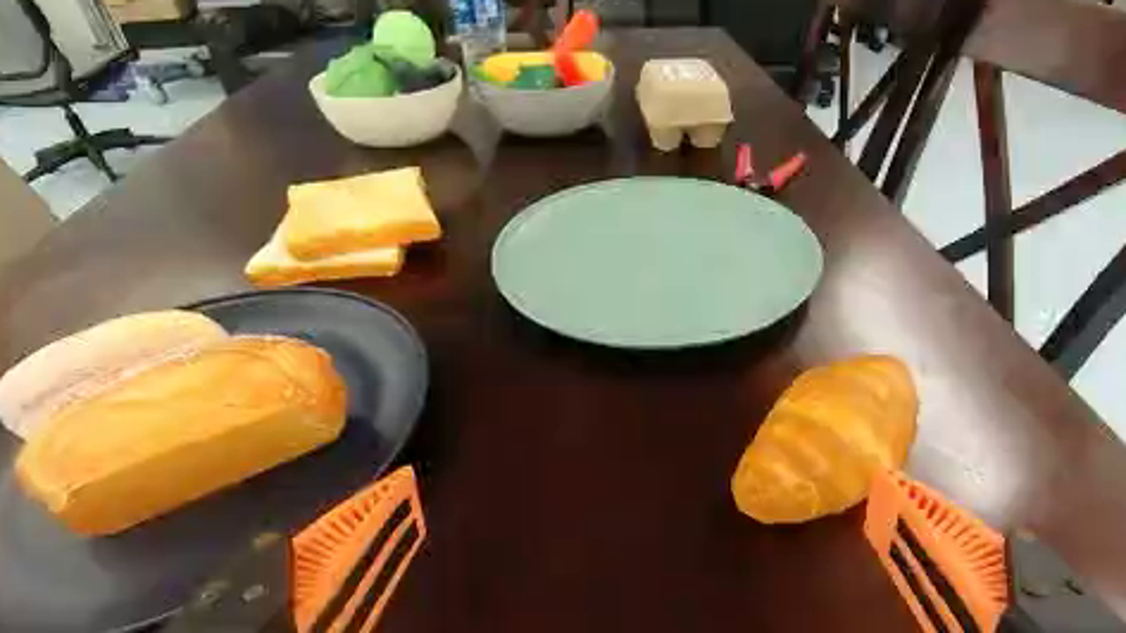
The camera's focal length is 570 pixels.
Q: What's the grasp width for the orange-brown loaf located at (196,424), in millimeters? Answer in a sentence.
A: I'd estimate 63 mm.
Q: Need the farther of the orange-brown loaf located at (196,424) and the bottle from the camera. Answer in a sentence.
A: It would be the bottle.
